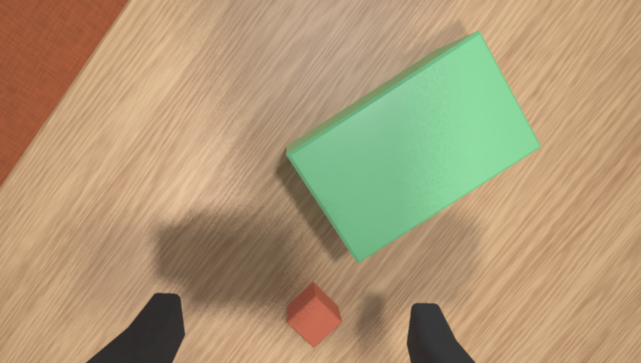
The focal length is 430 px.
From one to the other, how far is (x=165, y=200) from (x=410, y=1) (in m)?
0.150

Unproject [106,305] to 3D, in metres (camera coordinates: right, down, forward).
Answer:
(-0.107, 0.062, 0.213)

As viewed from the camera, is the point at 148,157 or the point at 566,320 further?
the point at 566,320

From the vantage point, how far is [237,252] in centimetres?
21.4

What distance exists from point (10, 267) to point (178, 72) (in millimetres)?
125

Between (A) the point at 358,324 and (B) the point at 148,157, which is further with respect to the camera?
(A) the point at 358,324

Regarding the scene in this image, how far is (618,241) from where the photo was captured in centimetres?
22.8

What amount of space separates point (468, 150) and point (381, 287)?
92mm

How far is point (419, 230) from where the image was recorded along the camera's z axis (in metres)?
0.219

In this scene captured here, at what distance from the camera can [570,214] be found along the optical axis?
22.3cm

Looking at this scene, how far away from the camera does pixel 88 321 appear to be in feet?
0.701

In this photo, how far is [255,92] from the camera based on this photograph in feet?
0.664

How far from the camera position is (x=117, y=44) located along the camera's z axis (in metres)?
0.195

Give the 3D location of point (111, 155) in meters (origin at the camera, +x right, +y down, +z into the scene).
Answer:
(-0.099, -0.012, 0.202)

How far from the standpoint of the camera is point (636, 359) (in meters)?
0.240

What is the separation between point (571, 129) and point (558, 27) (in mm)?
51
